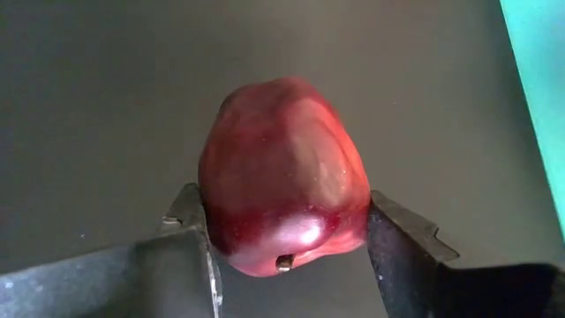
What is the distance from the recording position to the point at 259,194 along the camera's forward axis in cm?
8.6

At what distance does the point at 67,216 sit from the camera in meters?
0.140

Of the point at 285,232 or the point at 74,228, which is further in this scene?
the point at 74,228

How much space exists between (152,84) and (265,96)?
0.303ft

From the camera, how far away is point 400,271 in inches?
2.93

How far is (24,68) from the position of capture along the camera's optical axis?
157 mm

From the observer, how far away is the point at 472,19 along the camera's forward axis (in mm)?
200

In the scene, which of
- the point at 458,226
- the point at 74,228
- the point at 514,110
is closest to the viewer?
the point at 74,228

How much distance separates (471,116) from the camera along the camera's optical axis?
7.10 inches

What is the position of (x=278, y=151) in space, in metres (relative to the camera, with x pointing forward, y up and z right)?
(0.087, 0.003, -0.001)

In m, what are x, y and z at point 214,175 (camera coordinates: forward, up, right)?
(0.092, -0.005, -0.022)

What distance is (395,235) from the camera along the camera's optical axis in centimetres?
7.6

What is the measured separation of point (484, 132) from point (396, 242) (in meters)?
0.146

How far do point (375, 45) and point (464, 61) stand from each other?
0.205 feet

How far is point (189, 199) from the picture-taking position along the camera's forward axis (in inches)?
3.50

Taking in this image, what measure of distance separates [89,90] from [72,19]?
4.8 cm

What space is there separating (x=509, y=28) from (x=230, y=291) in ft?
0.789

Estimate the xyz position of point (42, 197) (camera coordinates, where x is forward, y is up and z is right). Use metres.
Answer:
(0.141, -0.019, -0.119)

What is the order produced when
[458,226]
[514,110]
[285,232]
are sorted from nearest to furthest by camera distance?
1. [285,232]
2. [458,226]
3. [514,110]

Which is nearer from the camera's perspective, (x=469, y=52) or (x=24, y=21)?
(x=24, y=21)

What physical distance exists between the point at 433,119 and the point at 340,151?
4.57 inches

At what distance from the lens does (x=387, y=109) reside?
0.574 ft

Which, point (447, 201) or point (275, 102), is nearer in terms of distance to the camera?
point (275, 102)
